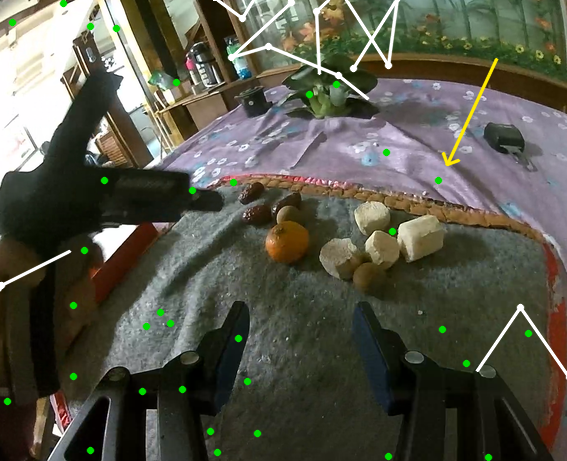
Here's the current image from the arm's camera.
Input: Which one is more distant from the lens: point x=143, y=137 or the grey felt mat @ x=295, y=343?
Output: Point x=143, y=137
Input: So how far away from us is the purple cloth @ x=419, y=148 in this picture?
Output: Approx. 23.7 centimetres
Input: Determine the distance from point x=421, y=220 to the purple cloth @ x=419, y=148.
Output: Approx. 12.4 centimetres
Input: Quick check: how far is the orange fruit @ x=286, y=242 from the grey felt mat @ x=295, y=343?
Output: Approx. 7.3 centimetres
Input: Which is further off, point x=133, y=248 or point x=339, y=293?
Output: Point x=133, y=248
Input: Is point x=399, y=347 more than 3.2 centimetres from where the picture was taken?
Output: Yes
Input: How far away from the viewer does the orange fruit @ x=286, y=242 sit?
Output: Approx. 18.8 centimetres
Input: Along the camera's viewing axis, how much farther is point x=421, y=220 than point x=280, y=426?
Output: Approx. 4.4 centimetres
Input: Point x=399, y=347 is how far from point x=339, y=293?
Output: Approx. 9.3 centimetres
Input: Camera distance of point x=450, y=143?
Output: Approx. 26.5 centimetres
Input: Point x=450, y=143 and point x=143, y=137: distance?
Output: Approx. 444.0 centimetres
